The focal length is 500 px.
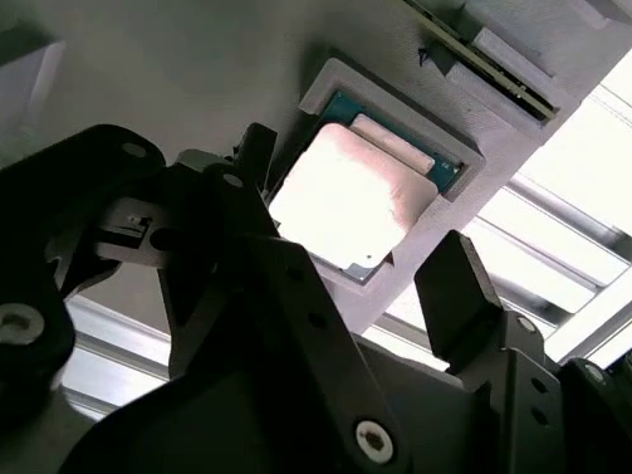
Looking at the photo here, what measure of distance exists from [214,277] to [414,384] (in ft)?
0.141

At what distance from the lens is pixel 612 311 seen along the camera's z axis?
20.7 cm

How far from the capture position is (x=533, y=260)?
0.195 meters

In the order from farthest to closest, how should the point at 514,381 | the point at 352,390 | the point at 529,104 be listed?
1. the point at 529,104
2. the point at 514,381
3. the point at 352,390

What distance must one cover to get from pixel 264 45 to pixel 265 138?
0.102ft

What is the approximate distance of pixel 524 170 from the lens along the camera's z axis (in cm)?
17.3

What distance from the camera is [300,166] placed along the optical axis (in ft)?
0.494

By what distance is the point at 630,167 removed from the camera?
171 millimetres

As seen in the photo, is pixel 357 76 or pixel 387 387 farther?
pixel 357 76

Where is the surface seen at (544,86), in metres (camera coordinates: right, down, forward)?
(0.059, -0.039, 0.127)

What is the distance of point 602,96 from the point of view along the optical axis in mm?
158

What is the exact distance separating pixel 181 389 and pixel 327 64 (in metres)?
0.099

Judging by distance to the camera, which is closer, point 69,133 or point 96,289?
point 69,133

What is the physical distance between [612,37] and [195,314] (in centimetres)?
13.9

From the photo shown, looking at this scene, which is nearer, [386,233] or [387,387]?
[387,387]

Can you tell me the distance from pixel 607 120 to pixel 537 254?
0.056m

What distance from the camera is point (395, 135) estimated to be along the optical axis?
0.147 metres

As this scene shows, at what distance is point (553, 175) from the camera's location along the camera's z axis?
0.174m

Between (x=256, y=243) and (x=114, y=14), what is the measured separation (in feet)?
0.311

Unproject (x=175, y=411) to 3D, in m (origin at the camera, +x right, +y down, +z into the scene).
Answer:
(-0.018, 0.023, 0.065)

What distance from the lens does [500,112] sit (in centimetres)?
13.2

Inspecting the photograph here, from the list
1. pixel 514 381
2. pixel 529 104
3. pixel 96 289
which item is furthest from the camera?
pixel 96 289

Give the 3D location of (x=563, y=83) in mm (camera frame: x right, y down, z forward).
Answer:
(76, -47, 150)
